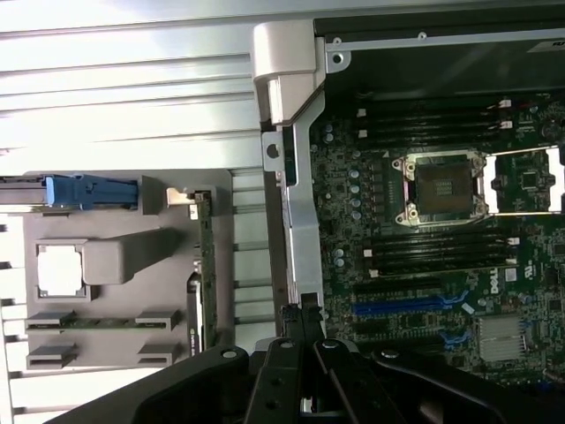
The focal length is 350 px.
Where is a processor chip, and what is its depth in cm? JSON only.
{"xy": [444, 185], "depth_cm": 35.1}
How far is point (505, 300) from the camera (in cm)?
35.9
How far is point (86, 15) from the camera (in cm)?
35.9
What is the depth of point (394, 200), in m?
0.351
